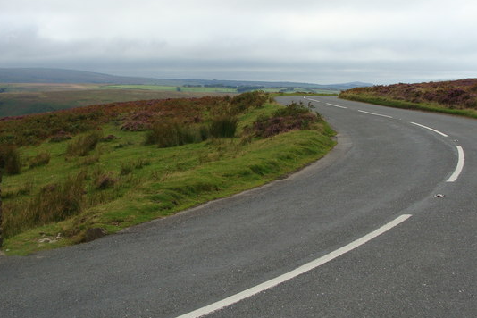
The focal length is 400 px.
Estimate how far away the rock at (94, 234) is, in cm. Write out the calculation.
Opposite edges: (84, 236), (104, 230)
Physical size: about 33.2 cm
Size in the image = sqrt((104 - 84)^2 + (236 - 230)^2) = 21 px
Distance = focal length * physical size / size in the image = 400 * 33.2 / 21 = 632.4 cm
